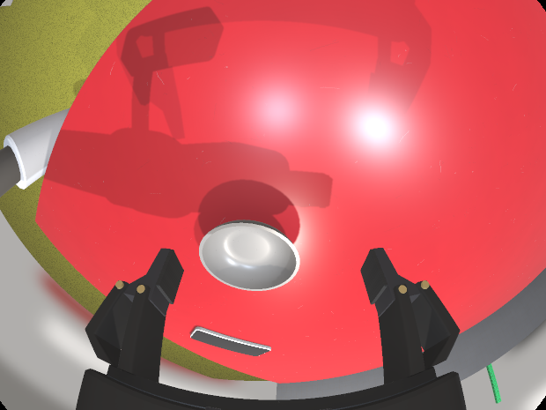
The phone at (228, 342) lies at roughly 13 in from the camera.
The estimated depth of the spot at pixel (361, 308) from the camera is 10 in.
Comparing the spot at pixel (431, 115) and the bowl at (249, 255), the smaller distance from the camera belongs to the spot at pixel (431, 115).
